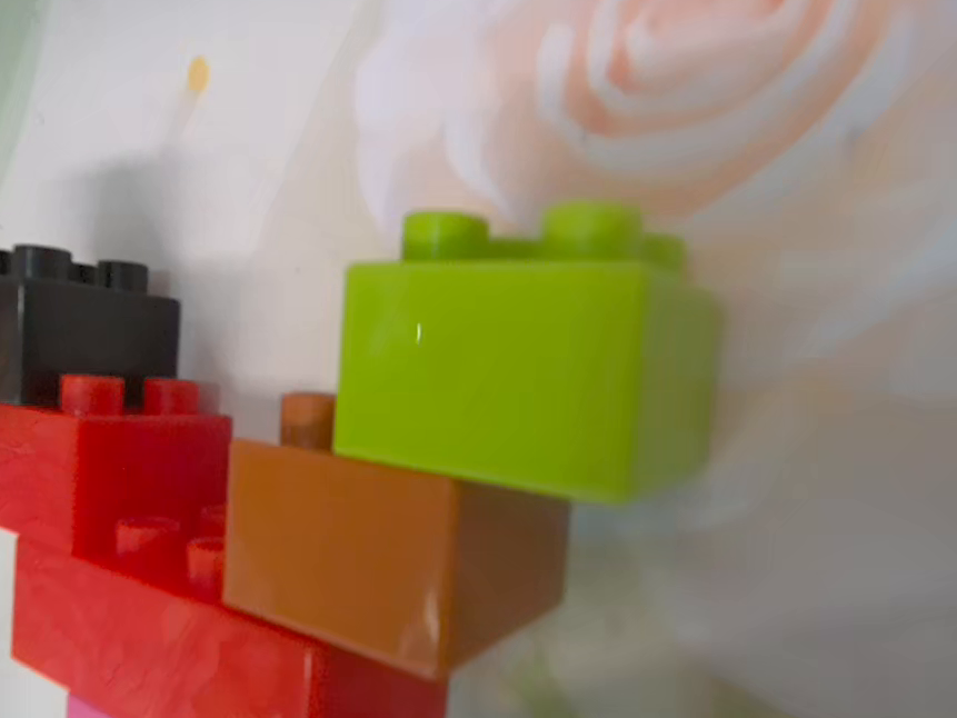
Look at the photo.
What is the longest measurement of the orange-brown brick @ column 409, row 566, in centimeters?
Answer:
Estimated 4.2 centimetres.
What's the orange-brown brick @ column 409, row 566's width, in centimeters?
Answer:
Looks like 2.0 centimetres.
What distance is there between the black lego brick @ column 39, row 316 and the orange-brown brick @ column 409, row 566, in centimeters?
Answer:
I get 7.7 centimetres.
